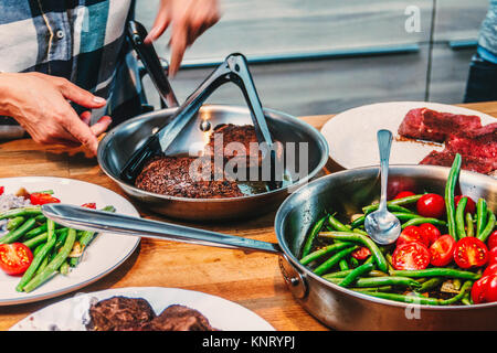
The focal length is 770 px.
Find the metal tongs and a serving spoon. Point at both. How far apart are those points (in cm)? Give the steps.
Metal tongs: pixel (191, 108), depth ≈ 99.7 cm
Serving spoon: pixel (382, 215), depth ≈ 83.5 cm
Offset in the image plane ≈ 25.4 cm
Depth offset = 99.7 - 83.5 = 16.2 cm
Total distance = √(offset in the image plane² + depth offset²) = √(25.4² + 16.2²) = 30.1 cm
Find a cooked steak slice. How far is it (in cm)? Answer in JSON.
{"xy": [182, 180], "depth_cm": 94.5}
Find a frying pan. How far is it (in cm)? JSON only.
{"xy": [194, 143], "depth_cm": 111.0}
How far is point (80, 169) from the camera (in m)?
1.091
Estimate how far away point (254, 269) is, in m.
0.854
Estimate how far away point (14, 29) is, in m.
1.127
